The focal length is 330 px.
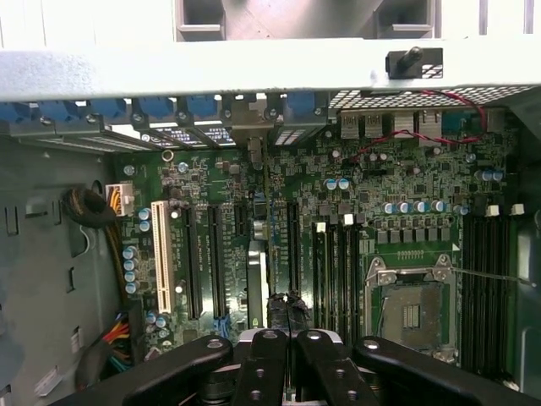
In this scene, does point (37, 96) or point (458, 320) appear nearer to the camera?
point (37, 96)

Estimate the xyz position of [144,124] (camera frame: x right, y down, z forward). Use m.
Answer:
(-0.057, -0.037, 0.150)

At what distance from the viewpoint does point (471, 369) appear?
0.279 m

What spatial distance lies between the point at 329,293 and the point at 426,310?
0.083m

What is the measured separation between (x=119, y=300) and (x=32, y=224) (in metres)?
0.116

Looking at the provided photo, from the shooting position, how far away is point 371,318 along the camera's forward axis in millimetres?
272

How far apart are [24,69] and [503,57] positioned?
0.519 ft

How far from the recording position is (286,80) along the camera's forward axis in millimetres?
109

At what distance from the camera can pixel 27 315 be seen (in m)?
0.166

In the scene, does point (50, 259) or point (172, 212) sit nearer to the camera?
point (50, 259)

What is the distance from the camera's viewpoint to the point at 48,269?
0.184m

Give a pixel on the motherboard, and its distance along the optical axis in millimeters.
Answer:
(397, 194), 266 millimeters

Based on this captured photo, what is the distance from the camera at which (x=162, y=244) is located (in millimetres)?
251

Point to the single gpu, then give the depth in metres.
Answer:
[263, 255], 0.199 metres

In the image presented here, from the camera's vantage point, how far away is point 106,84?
10.7 cm

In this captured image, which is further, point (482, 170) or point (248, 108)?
point (482, 170)

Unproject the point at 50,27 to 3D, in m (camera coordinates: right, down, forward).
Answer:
(-0.178, -0.146, 0.267)

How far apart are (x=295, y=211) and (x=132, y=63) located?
0.569ft

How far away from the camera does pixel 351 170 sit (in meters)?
0.262
